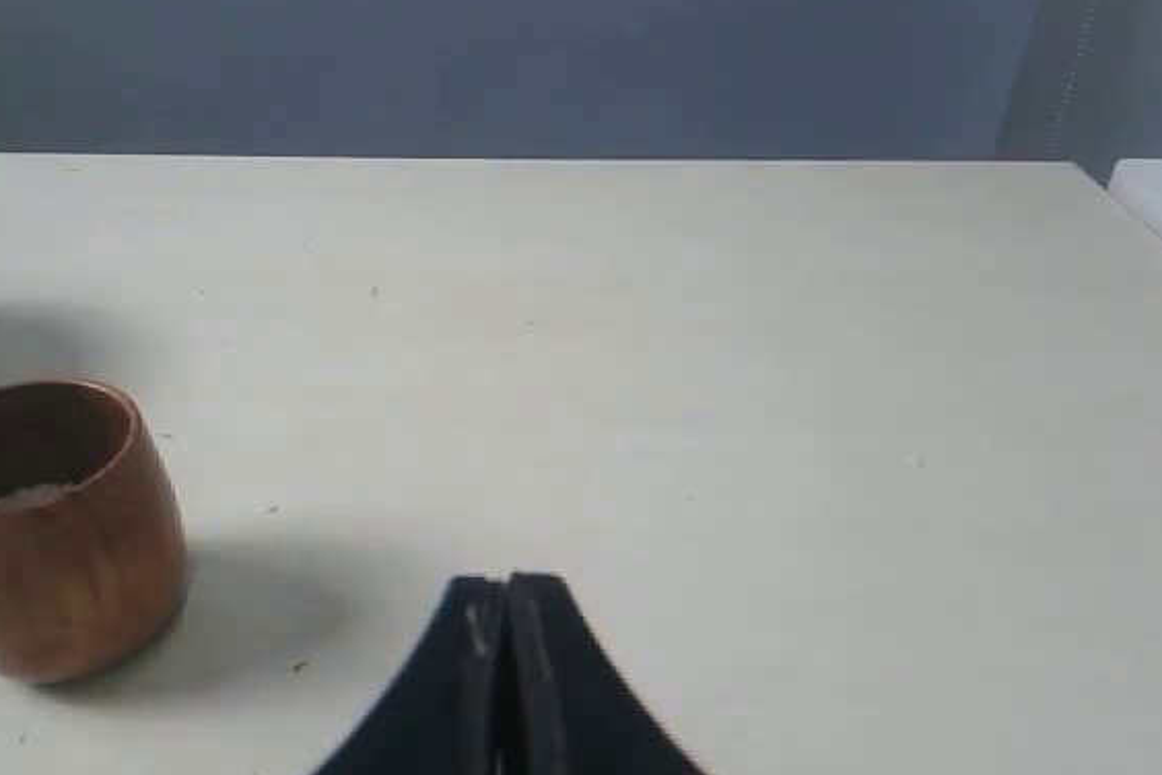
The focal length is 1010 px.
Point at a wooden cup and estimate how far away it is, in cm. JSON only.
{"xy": [46, 526], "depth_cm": 28.0}
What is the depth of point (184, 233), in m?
0.579
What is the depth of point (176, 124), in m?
0.891
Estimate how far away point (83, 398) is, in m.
0.327
